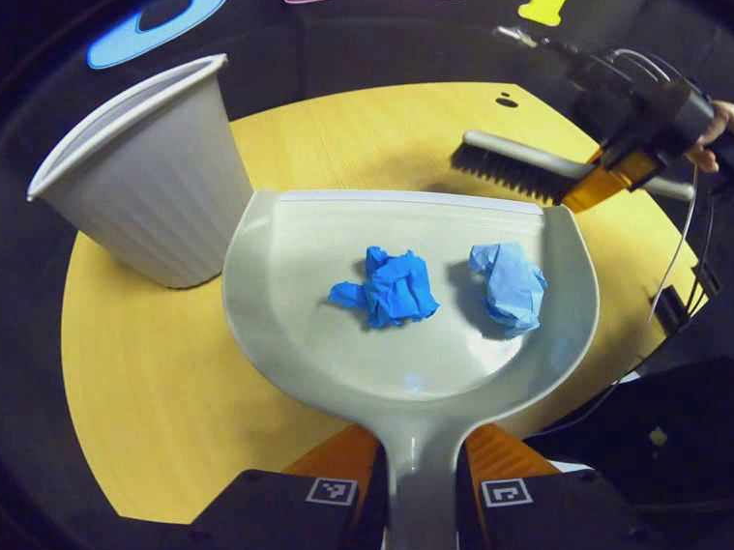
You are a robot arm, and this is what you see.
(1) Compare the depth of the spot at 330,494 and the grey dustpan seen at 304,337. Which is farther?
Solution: grey dustpan seen at 304,337
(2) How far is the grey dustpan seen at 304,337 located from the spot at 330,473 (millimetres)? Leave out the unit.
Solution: 85
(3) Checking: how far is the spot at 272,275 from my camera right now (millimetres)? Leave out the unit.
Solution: 173
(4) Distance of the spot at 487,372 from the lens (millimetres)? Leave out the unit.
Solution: 140
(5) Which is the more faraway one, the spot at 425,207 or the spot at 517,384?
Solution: spot at 425,207
